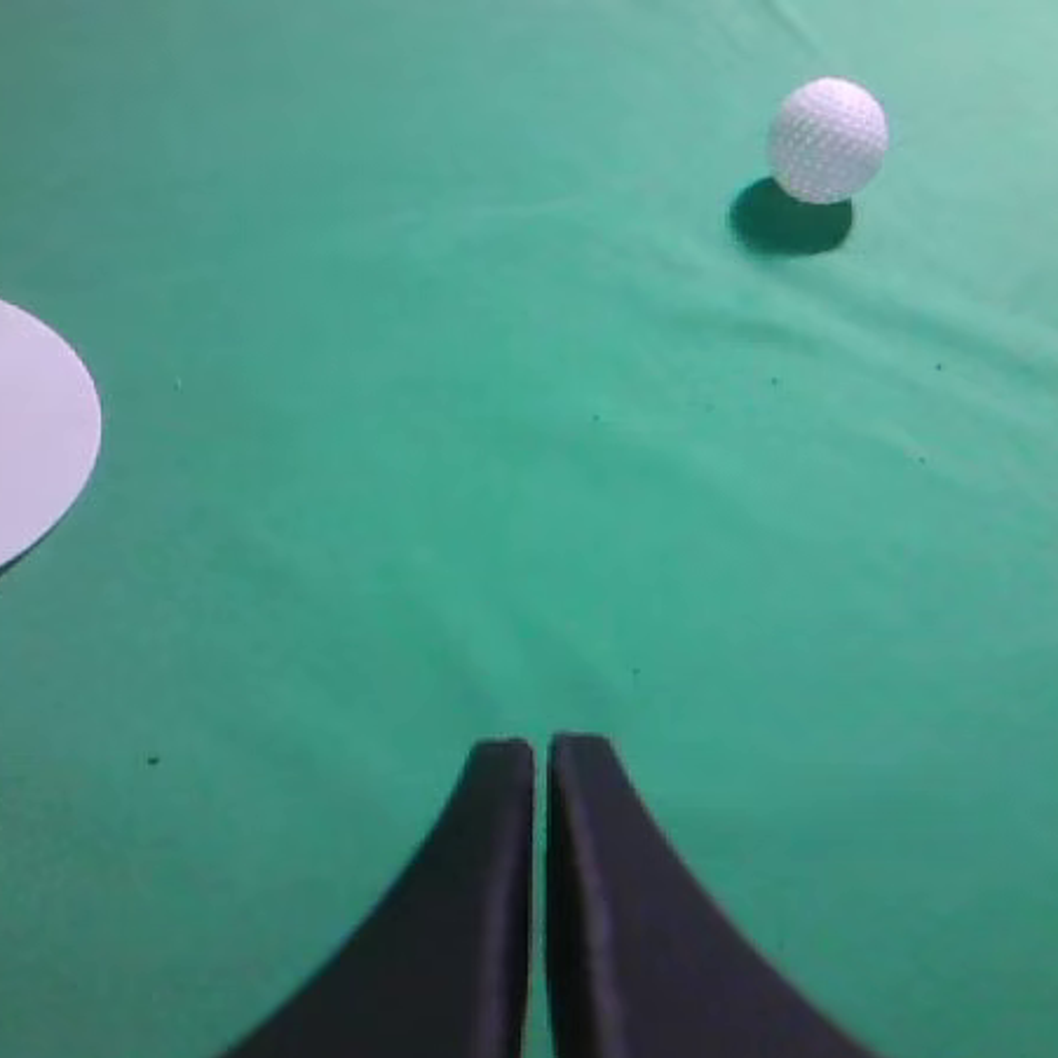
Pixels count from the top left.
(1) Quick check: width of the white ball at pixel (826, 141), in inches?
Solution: about 1.5 in
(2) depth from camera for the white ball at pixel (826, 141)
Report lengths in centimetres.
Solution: about 38.1 cm
